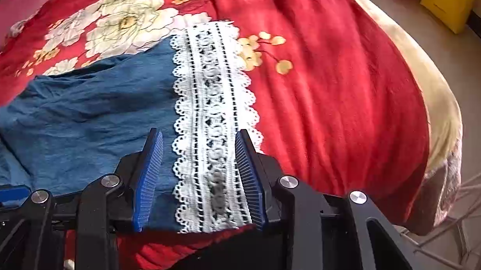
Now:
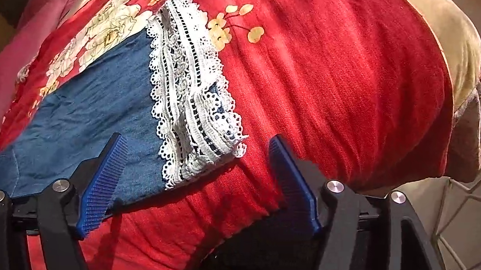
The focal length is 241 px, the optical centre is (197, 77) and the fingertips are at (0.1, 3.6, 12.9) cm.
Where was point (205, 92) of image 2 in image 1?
[232, 107]
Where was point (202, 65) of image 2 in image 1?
[234, 82]
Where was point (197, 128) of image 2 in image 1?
[220, 139]
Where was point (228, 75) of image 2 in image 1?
[254, 95]
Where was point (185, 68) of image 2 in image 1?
[214, 79]
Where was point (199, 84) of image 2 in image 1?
[227, 97]
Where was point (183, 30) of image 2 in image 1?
[220, 46]
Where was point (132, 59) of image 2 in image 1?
[161, 59]
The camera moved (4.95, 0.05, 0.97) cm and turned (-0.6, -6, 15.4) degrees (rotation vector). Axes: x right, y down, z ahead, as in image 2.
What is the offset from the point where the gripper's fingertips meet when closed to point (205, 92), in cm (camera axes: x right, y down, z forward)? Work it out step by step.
Same point in image 1: (232, 107)
Lens distortion: small
With the camera's turn undone = (232, 107) rotated by (0.6, 6, -15.4) degrees = (265, 91)
Shift in x = 265 - 205 = 60 px
Pixels from centre = 265 - 197 = 68 px
Depth = (focal length × move right - pixels from centre × move ahead) / shift = (241 × 4.95 - 68 × 0.97) / 60 = (1192.95 - 65.96) / 60 = 1126.99 / 60 = 18.8 cm
Right of the camera = (x - centre x) × depth / focal length = (205 - 197) × 18.8 / 241 = 0.6 cm
Down from the camera = (y - centre y) × depth / focal length = (92 - 77) × 18.8 / 241 = 1.2 cm
Offset = (right, down, depth) - fingertips = (0.6, 1.2, 18.8) - (0.1, 3.6, 12.9) = (0.5, -2.4, 5.9) cm
Would closing now pinch that exact spot? no
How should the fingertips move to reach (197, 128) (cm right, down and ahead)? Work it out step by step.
Same point in image 1: (220, 139)
Lens distortion: small
With the camera's turn undone = (220, 139) rotated by (0.6, 6, -15.4) degrees = (261, 126)
Shift in x = 261 - 197 = 64 px
Pixels from centre = 261 - 197 = 64 px
Depth = (focal length × move right - pixels from centre × move ahead) / shift = (241 × 4.95 - 64 × 0.97) / 64 = (1192.95 - 62.08) / 64 = 1130.87 / 64 = 17.7 cm
Right of the camera ≈ 0.0 cm
Down from the camera ≈ 3.9 cm
Offset = (right, down, depth) - fingertips = (0.0, 3.9, 17.7) - (0.1, 3.6, 12.9) = (-0.1, 0.3, 4.8) cm
Would closing now pinch that exact spot? no
